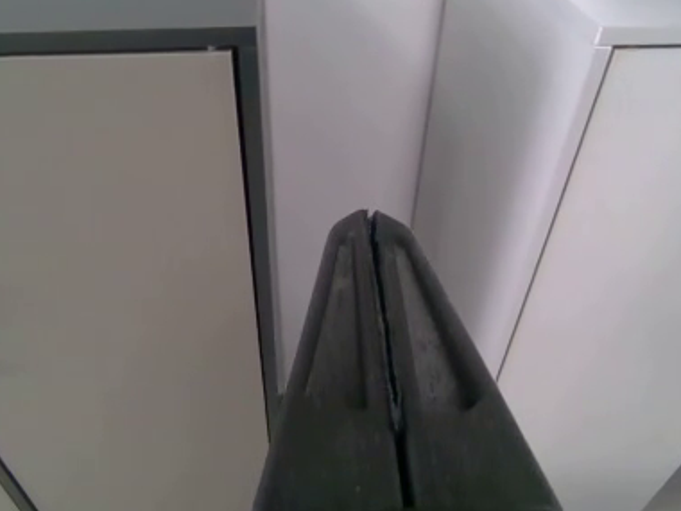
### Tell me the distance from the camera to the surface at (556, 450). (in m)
0.59

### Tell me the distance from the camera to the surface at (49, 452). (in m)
0.51

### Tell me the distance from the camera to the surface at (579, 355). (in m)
0.48

